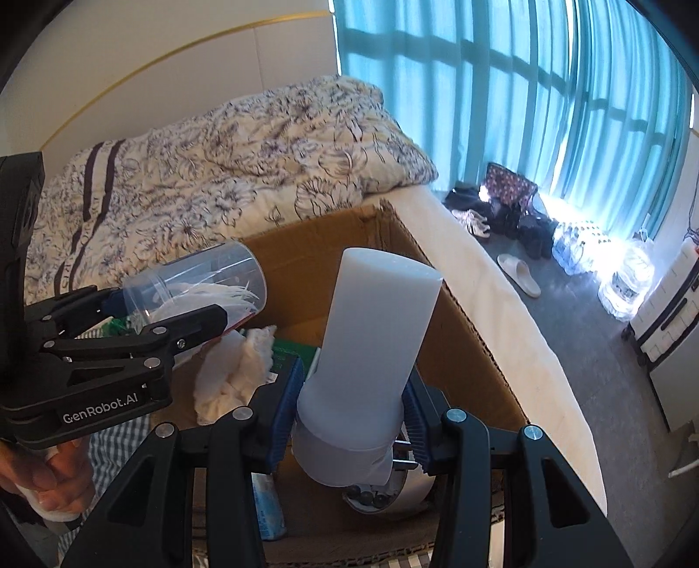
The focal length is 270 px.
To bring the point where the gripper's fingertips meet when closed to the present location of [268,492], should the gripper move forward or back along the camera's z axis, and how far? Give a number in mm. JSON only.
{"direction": "forward", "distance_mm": 56}

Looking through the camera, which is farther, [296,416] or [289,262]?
[289,262]

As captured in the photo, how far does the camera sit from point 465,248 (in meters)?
0.417

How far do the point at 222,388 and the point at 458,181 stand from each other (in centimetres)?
170.9

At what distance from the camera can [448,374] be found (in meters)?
0.204

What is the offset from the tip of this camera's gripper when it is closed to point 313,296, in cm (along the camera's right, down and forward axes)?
(-4.4, -3.3, 19.5)

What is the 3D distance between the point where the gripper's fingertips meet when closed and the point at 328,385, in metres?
0.037

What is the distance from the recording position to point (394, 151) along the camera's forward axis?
48.1cm

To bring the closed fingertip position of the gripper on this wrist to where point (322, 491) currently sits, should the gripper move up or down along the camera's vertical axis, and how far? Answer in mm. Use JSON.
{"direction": "down", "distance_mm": 159}

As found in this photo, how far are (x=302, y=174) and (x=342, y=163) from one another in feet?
0.257

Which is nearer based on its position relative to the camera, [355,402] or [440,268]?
[355,402]

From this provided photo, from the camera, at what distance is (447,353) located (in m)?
0.196

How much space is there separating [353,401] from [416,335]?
1.25 inches

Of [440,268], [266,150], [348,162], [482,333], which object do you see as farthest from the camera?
[266,150]

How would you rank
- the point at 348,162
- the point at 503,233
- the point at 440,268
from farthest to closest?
the point at 503,233, the point at 348,162, the point at 440,268

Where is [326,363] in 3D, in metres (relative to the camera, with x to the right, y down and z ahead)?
(-0.008, 0.025, 0.096)

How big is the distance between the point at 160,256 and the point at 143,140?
65.1 cm

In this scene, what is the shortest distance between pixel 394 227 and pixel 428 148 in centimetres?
132.0

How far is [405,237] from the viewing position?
225mm

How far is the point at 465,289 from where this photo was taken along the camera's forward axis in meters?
0.362

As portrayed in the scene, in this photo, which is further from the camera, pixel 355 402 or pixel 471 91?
pixel 471 91

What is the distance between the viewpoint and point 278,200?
455mm

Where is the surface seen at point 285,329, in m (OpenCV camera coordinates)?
(-0.085, 0.048, 0.349)

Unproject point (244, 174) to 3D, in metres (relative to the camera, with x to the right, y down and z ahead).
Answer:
(-0.234, -0.264, 0.529)

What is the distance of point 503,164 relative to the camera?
1452mm

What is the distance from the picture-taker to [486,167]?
145.3 cm

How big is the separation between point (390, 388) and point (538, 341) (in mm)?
318
